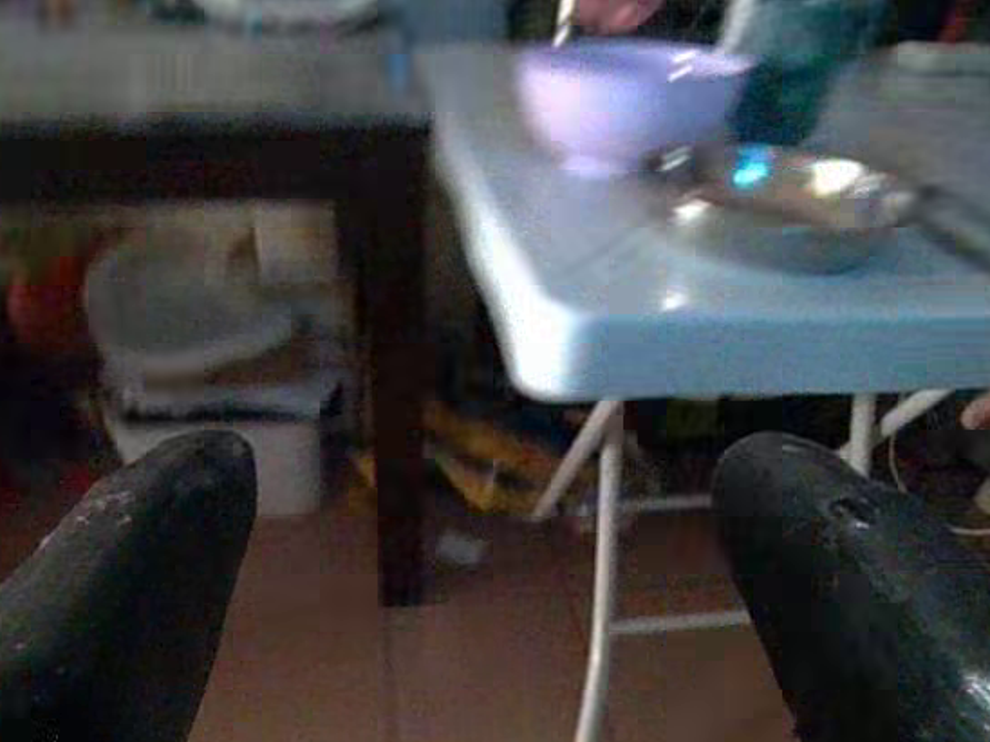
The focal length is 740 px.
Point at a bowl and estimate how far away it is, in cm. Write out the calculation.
Location: (618, 114)
Edge pixels: (523, 109), (732, 109)
Size in pixels = 732 - 523 = 209 px
Physical size ≈ 12.1 cm
Distance = focal length × physical size / size in pixels = 740 × 12.1 / 209 = 42.8 cm
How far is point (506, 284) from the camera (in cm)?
35.0
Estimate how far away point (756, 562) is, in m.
0.089
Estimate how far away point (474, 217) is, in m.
0.431
